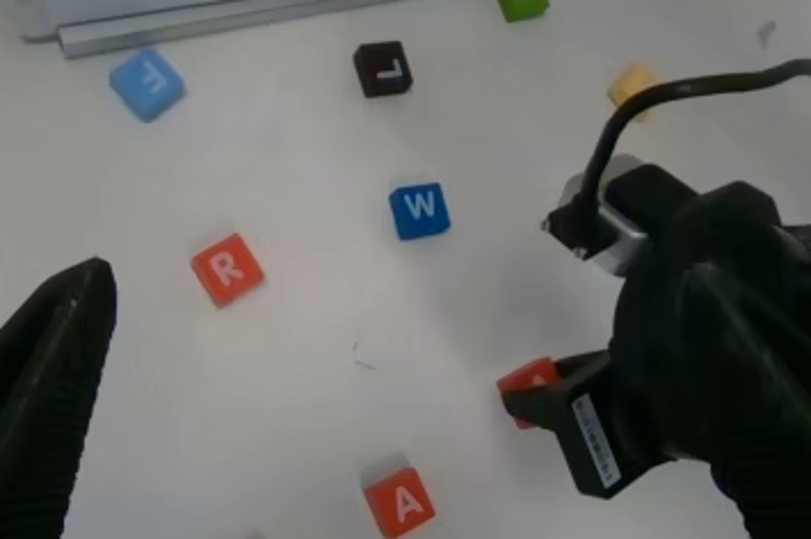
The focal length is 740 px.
The light blue block measures 3.4 cm across.
The light blue block appears at a camera distance of 41.2 cm.
